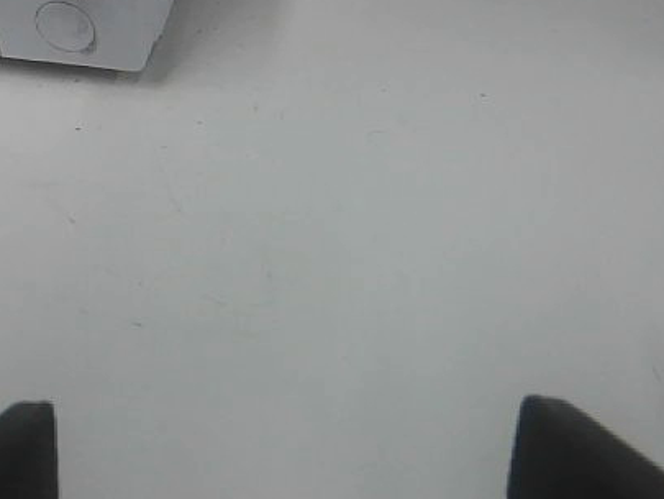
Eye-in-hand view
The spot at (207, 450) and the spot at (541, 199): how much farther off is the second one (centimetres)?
12.3
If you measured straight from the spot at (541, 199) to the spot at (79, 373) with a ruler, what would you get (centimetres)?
28.5
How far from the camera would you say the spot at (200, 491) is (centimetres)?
36.5
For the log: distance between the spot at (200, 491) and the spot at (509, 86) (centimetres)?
34.8
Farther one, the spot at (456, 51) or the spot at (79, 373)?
spot at (456, 51)
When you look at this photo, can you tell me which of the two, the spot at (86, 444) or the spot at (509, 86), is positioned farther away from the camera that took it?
spot at (509, 86)
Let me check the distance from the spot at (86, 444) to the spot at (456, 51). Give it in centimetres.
37.3
